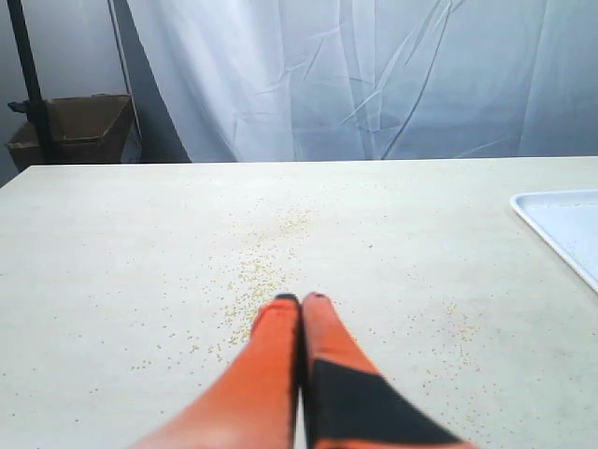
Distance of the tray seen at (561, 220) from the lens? roughly 53.2 centimeters
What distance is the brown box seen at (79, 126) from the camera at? roughly 97.2 centimeters
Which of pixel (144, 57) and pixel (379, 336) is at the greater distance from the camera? pixel (144, 57)
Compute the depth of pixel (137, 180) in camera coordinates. roughly 68.2 centimeters
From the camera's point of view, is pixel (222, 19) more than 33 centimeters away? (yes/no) yes
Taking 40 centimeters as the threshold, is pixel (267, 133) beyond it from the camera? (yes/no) yes
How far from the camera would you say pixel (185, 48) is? roughly 80.4 centimeters
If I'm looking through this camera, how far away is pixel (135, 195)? roughly 63.6 centimeters
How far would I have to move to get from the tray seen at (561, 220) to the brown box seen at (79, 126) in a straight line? roughly 89.4 centimeters
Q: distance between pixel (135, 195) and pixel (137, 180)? roughly 5.4 centimeters
